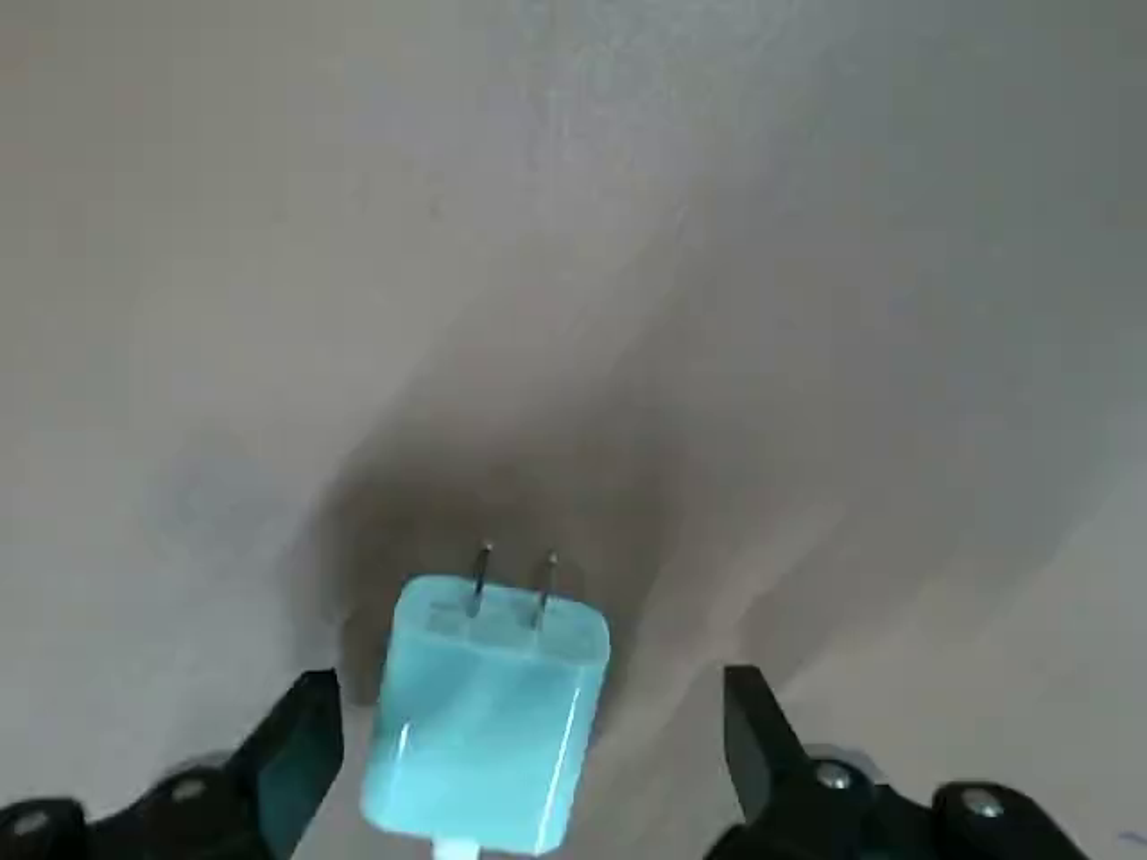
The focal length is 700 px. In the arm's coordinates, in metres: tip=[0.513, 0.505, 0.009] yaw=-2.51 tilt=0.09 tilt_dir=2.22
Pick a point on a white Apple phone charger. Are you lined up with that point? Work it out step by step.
White Apple phone charger: at (486, 708)
Where the gripper would land: (537, 676)
Gap right in the picture ≈ -0.008 m
Gap up in the picture ≈ 0.011 m (measured parallel to the ground, though from here the point appears below the landing spot)
Picture right, in the arm's axes = (cos(yaw), sin(yaw)) = (cos(-2.51), sin(-2.51)) = (-0.807, -0.590)
Picture up, in the arm's axes = (-sin(yaw), cos(yaw)) = (0.590, -0.807)
Move = gap right × picture right + gap up × picture up = -0.008 × (-0.807, -0.590) + 0.011 × (0.590, -0.807) = (0.013, -0.004) m
New position = tip + move = (0.513, 0.505) + (0.013, -0.004) = (0.526, 0.501) m
Distance to move = √(0.013² + (-0.004)²) = 0.014 m
Lined up (within 0.02 m)? 0.014 < 0.02, so yes
